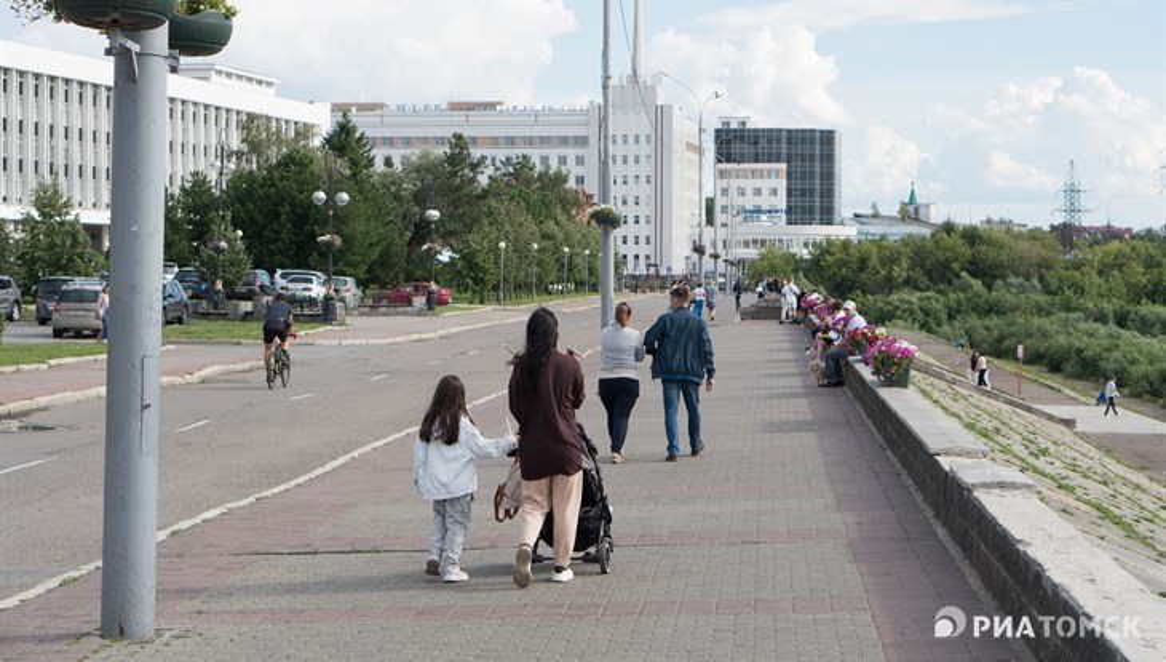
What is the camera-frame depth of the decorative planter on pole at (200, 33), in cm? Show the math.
Edges: (168, 32), (233, 32)
Real size across the line of sight ≈ 34.2 cm
Size in the image = 233 - 168 = 65 px
Focal length ≈ 1630 px
Distance = focal length · real size / size in the image = 1630 · 34.2 / 65 = 857.6 cm
